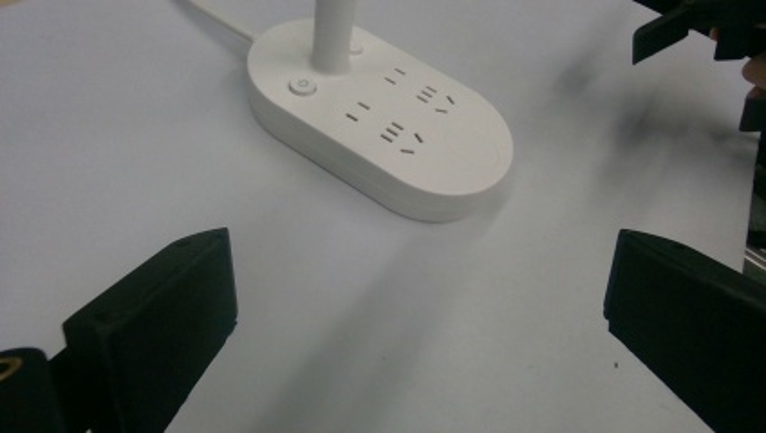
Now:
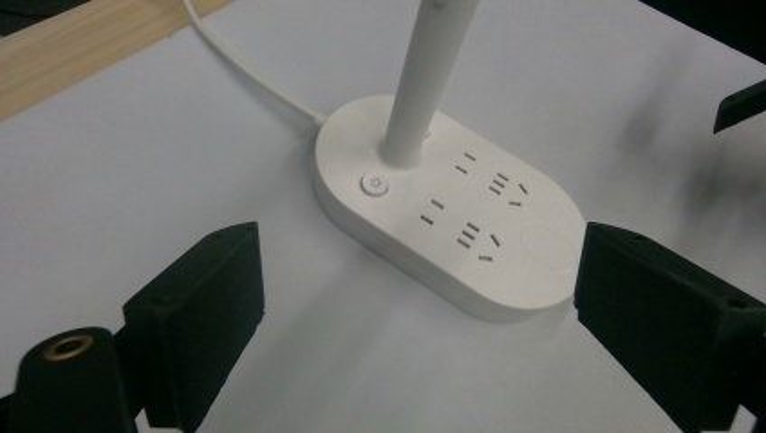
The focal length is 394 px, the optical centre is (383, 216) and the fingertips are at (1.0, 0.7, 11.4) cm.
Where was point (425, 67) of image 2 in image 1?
out of view
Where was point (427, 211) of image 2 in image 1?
[352, 111]
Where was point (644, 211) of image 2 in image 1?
[576, 142]
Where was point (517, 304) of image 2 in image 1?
[437, 190]
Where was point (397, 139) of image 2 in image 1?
[323, 44]
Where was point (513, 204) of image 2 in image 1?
[440, 111]
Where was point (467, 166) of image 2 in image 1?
[395, 78]
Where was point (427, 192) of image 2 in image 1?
[354, 95]
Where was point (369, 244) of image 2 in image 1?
[299, 148]
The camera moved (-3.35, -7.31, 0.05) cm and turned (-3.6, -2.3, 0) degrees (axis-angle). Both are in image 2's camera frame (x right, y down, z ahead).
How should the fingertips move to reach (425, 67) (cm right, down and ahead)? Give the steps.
In image 1: out of view, so can't triangulate
Estimated depth ≈ 17.3 cm
Right of the camera = (x - centre x) * depth / focal length = (425 - 383) * 17.3 / 394 = 1.8 cm
Down from the camera = (y - centre y) * depth / focal length = (67 - 216) * 17.3 / 394 = -6.5 cm
From the fingertips = (right, down, depth) - fingertips = (1.8, -6.5, 17.3) - (1.0, 0.7, 11.4) = (0.8, -7.2, 5.9) cm
Would closing now pinch that exact spot? no
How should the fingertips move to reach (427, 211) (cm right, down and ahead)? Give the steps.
In image 1: (352, 111)
Lens distortion: small
With the camera's turn undone = (352, 111) rotated by (3.6, 2.3, 0) degrees = (367, 84)
Shift in y = 84 - 211 = -127 px
Pixels from centre = 84 - 216 = -132 px
Depth = (focal length * move down - pixels from centre * move ahead) / shift = (394 * (-7.31) - (-132) * 0.05) / (-127) = (-2880.14 - (-6.6)) / (-127) = -2873.54 / (-127) = 22.6 cm
Right of the camera = (x - centre x) * depth / focal length = (427 - 383) * 22.6 / 394 = 2.5 cm
Down from the camera = (y - centre y) * depth / focal length = (211 - 216) * 22.6 / 394 = -0.3 cm
From the fingertips = (right, down, depth) - fingertips = (2.5, -0.3, 22.6) - (1.0, 0.7, 11.4) = (1.5, -1.0, 11.2) cm
Would closing now pinch that exact spot? no
